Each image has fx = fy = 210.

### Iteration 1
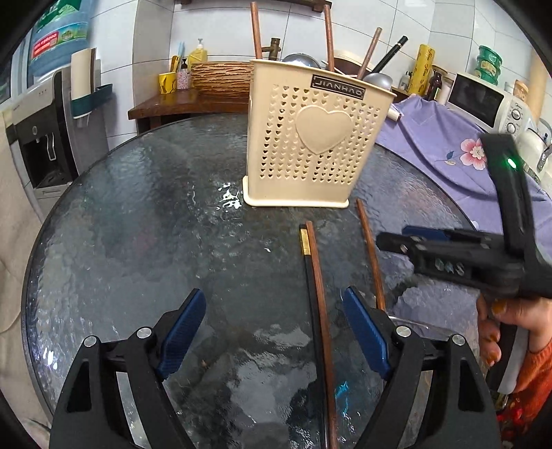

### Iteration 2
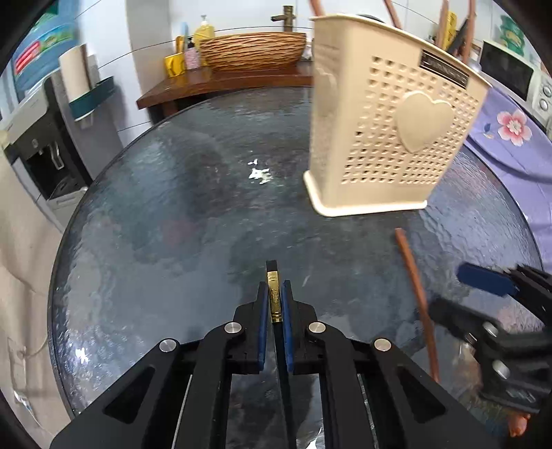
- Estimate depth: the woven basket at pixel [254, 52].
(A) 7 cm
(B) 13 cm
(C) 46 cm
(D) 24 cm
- C
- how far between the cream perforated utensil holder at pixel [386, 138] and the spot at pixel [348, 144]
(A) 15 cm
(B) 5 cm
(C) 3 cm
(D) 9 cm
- C
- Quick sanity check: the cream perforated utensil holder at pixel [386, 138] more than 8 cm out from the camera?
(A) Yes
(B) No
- A
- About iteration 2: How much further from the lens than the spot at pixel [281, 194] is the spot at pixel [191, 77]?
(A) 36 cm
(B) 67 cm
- A
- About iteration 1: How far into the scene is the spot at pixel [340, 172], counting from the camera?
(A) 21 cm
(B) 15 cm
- A
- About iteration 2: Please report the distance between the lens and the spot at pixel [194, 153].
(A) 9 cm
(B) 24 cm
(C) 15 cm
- B
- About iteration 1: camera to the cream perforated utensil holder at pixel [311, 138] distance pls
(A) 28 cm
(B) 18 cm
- B
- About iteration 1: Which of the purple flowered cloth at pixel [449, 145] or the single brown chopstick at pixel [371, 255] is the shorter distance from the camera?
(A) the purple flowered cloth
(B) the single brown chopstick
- B
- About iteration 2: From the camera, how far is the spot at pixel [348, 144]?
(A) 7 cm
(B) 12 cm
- B
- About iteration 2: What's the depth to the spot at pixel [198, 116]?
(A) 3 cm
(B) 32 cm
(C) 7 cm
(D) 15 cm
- B
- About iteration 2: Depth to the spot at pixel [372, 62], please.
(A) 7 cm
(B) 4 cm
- A
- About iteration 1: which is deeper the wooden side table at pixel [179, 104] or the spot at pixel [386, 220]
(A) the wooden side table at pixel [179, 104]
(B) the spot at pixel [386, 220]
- A
